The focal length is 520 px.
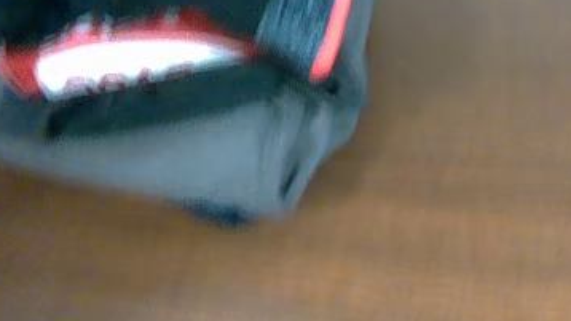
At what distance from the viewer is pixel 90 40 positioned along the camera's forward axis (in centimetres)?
32.3

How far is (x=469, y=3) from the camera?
45.9cm

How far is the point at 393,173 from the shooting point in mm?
366

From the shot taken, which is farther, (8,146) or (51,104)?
(8,146)

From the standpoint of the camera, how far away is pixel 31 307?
363 mm

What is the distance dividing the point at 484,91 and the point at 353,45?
10.9cm

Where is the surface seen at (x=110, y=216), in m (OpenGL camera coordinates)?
(-0.124, -0.041, -0.394)

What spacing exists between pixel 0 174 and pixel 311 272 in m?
0.27

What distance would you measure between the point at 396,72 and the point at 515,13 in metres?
0.13

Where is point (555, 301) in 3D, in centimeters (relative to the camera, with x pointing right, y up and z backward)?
(16.2, -8.4, -28.7)

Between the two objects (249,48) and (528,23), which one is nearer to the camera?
(249,48)

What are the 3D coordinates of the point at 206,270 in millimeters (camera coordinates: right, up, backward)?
(-51, -73, -351)

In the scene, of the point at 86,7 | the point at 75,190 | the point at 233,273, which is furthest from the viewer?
the point at 75,190

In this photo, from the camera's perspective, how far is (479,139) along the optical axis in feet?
1.21

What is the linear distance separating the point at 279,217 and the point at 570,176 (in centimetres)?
20.4

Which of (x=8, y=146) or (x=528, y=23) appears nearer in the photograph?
(x=8, y=146)

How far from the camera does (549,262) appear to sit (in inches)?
11.88

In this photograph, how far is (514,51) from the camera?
0.41 m

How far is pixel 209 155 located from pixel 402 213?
0.433 ft

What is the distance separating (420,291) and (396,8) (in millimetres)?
274

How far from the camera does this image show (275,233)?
1.167ft

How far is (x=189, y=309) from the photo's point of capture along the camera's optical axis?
1.106 ft

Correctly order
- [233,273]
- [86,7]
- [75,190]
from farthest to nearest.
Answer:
[75,190] → [233,273] → [86,7]
